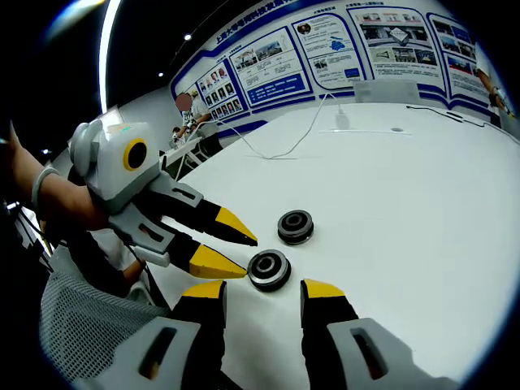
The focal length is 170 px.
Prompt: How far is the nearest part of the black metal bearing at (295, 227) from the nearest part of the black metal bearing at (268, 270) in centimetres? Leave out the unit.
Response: 2.3

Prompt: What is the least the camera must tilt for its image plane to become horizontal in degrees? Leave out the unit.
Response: 60

